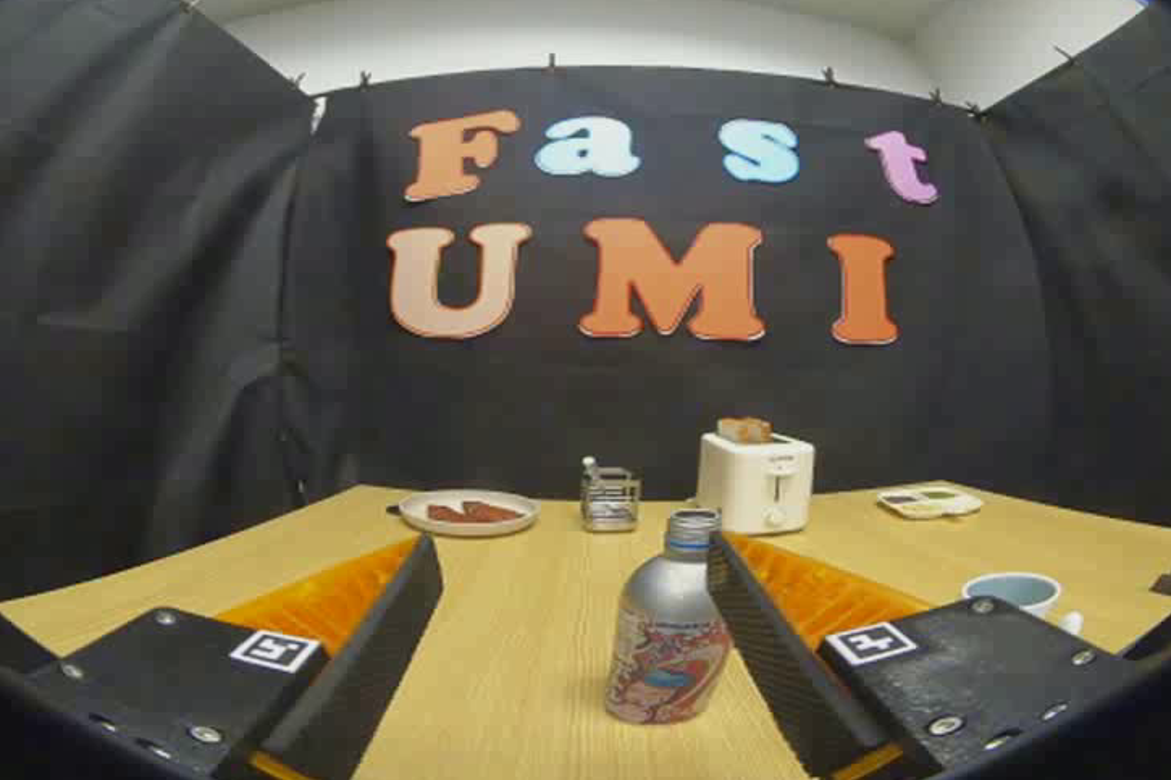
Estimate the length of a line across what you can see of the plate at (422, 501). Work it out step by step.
True span ≈ 19.7 cm
Opposite edges: (399, 513), (537, 513)
Span in pixels = 537 - 399 = 138 px
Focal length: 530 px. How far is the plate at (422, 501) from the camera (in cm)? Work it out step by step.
Distance from the camera = focal length × true span / span in pixels = 530 × 19.7 / 138 = 75.7 cm
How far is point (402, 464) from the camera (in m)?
0.918
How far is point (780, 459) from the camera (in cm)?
60.7
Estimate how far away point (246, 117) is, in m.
0.836
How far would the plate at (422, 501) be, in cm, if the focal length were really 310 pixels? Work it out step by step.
Distance from the camera = focal length × true span / span in pixels = 310 × 19.7 / 138 = 44.3 cm
